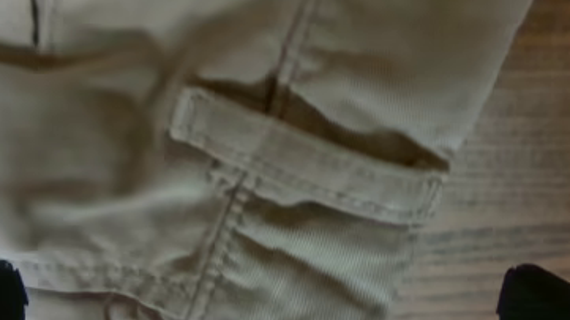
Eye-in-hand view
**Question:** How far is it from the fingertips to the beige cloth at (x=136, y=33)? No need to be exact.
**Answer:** ~6 cm.

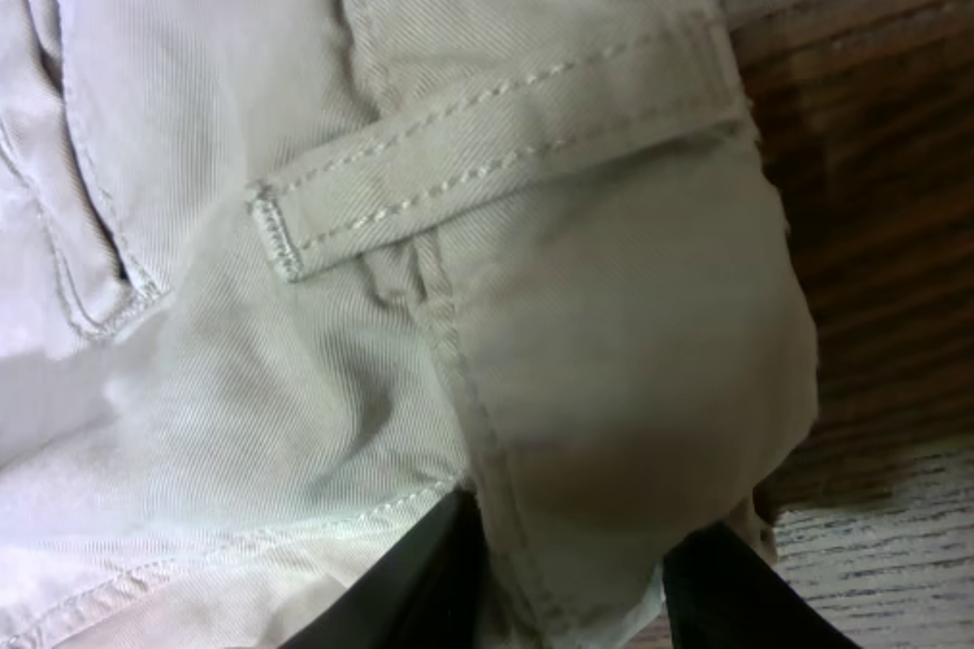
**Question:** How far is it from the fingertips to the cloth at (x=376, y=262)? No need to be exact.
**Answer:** ~5 cm.

